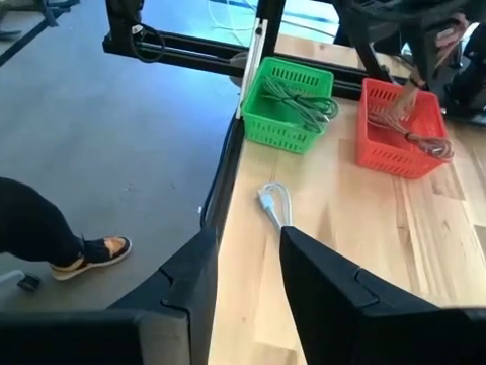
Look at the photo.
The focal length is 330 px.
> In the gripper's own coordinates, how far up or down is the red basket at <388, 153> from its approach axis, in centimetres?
6.0cm down.
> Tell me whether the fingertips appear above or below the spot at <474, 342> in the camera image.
Above.
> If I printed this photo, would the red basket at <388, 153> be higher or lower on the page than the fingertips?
Higher.
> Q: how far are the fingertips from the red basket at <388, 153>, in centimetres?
39.4cm.
